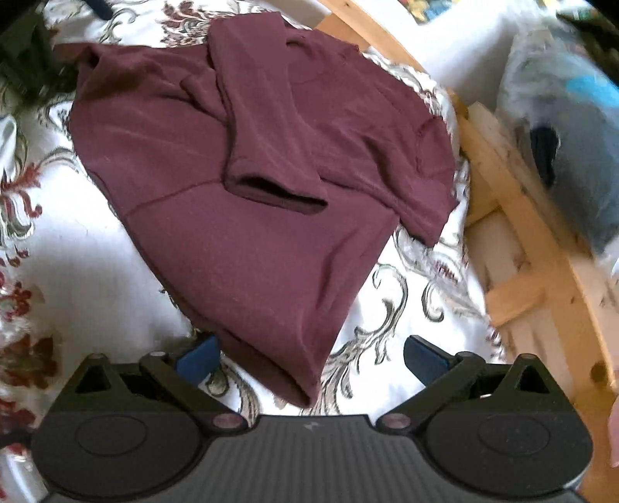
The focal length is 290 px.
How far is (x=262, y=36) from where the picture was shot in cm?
30.6

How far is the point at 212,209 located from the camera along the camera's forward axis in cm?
18.4

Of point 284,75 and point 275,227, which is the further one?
point 284,75

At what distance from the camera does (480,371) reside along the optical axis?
7.4 centimetres

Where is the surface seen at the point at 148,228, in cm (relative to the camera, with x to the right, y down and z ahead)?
(-9.5, -2.3, 14.5)

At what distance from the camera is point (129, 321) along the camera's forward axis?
0.107 meters

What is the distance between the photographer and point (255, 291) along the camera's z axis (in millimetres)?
173

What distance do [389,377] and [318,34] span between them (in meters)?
0.561

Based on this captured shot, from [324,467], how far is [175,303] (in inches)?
4.49

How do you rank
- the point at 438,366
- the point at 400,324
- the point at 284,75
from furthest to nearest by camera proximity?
the point at 284,75
the point at 400,324
the point at 438,366

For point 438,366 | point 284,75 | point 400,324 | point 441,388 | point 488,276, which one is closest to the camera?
point 441,388

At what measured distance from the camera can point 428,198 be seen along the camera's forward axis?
0.338m

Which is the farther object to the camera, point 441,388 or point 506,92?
point 506,92

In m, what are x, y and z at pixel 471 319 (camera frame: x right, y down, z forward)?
(0.133, 0.043, 0.213)

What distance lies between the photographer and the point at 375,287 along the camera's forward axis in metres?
0.215

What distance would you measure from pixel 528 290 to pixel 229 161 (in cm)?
38.0

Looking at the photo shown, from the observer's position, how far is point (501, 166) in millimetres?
408

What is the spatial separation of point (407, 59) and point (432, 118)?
0.786 feet

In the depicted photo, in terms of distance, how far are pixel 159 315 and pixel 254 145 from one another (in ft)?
0.496

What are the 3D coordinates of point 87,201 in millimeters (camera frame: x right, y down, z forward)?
(-116, -34, 111)

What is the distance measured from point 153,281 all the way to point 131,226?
3.6cm

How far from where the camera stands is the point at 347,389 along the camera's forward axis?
0.562 feet

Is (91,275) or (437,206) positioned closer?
(91,275)
